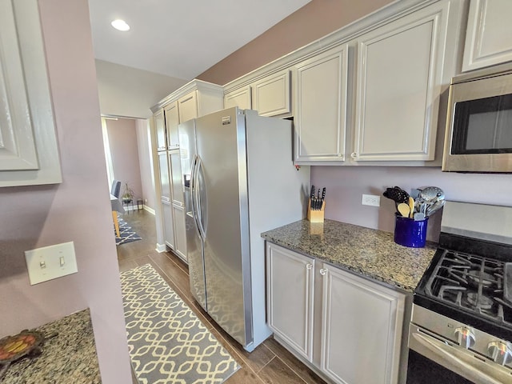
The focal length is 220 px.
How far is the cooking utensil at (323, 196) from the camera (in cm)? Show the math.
Edges: (323, 187), (321, 208)
Real size ~ 18.6 cm
Size in pixels = sqrt((323 - 321)**2 + (208 - 187)**2) = 21 px
Distance from the camera = focal length * real size / size in pixels = 220 * 18.6 / 21 = 194.9 cm
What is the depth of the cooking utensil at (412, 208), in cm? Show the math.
Edges: (411, 196), (411, 218)
Real size ~ 13.5 cm
Size in pixels = 218 - 196 = 22 px
Distance from the camera = focal length * real size / size in pixels = 220 * 13.5 / 22 = 135.0 cm
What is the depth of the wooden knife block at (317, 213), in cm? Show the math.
Edges: (310, 200), (310, 222)
Real size ~ 19.9 cm
Size in pixels = 222 - 200 = 22 px
Distance from the camera = focal length * real size / size in pixels = 220 * 19.9 / 22 = 199.0 cm
